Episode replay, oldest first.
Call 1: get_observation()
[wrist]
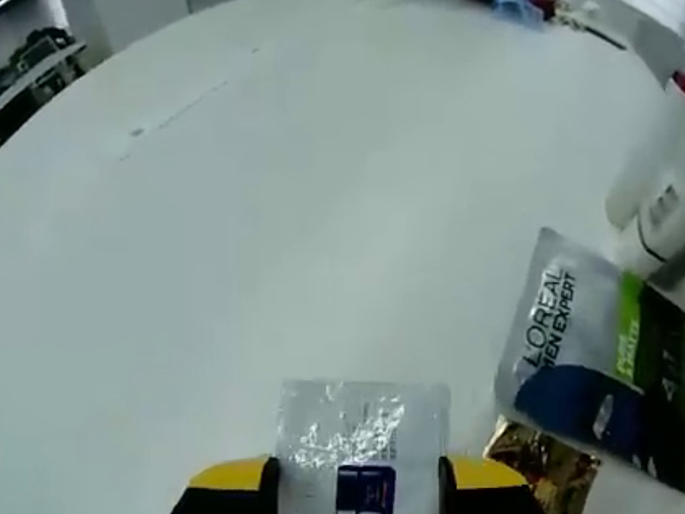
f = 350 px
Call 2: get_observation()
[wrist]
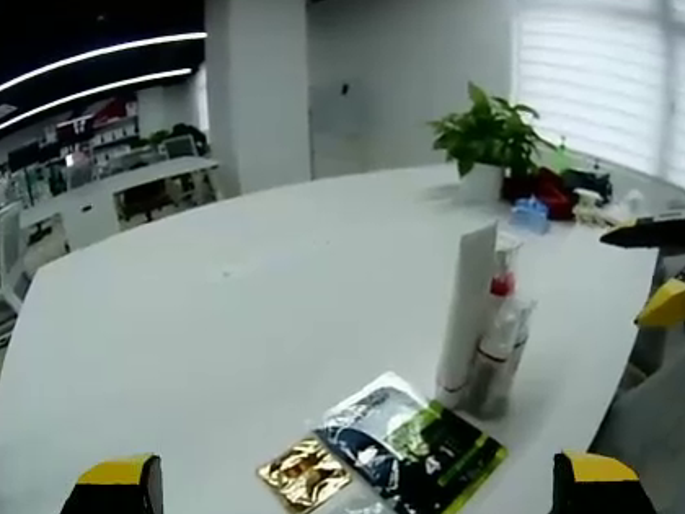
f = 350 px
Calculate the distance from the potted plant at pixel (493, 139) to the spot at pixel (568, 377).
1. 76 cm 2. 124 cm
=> 1.
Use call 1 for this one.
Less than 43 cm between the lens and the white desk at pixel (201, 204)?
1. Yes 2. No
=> 1.
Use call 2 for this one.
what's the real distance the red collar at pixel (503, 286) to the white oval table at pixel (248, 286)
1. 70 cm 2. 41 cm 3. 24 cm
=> 2.
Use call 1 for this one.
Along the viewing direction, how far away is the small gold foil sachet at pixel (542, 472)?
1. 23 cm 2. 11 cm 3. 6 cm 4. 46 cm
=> 2.
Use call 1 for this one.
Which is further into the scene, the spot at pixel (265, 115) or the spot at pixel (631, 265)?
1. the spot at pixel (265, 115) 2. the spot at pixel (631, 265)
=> 1.
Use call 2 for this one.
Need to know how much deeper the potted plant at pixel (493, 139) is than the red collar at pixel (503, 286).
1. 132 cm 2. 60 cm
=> 2.
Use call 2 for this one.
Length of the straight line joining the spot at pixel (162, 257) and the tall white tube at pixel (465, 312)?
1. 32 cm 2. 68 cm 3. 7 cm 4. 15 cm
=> 2.
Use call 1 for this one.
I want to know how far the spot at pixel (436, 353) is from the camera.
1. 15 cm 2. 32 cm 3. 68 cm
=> 1.
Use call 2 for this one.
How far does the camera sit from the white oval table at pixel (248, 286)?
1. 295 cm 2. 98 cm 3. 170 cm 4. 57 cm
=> 4.
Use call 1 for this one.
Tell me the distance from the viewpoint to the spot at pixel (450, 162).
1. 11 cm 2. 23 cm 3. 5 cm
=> 2.
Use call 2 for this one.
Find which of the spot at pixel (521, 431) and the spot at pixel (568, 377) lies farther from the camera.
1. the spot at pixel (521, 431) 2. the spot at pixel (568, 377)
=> 2.
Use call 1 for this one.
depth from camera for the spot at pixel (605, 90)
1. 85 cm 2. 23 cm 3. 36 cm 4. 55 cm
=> 3.
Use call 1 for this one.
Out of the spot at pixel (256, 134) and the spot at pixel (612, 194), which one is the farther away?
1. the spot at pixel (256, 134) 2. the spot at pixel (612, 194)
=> 1.
